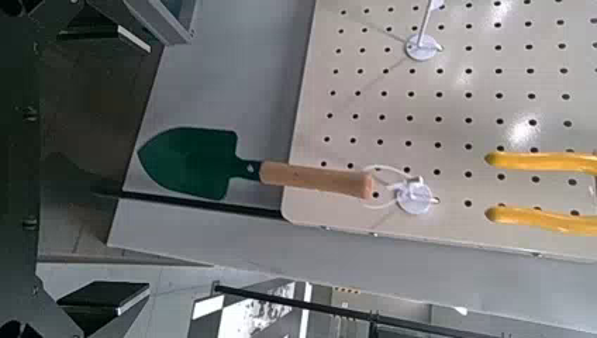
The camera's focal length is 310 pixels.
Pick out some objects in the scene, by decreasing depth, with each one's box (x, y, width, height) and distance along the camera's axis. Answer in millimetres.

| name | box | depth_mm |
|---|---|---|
| white pegboard hook | [406, 0, 39, 61] | 343 |
| white pegboard | [282, 0, 315, 261] | 316 |
| white pegboard hook | [363, 165, 76, 50] | 301 |
| green garden trowel | [138, 127, 235, 73] | 266 |
| yellow handled pliers | [486, 152, 111, 83] | 207 |

